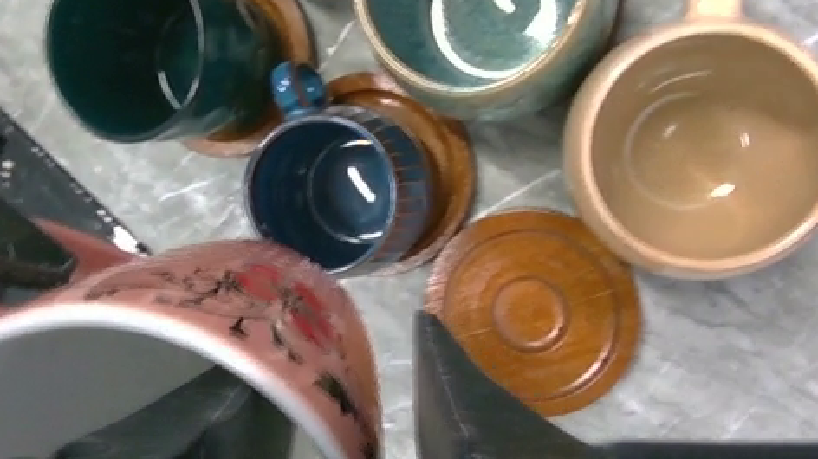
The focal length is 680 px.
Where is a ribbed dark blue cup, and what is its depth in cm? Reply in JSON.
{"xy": [338, 182], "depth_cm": 36.9}
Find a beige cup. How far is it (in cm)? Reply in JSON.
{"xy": [707, 135], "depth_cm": 31.0}
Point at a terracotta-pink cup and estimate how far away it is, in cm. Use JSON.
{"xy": [26, 378], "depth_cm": 11.8}
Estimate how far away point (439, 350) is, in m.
0.116
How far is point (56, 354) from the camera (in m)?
0.120
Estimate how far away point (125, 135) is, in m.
0.322
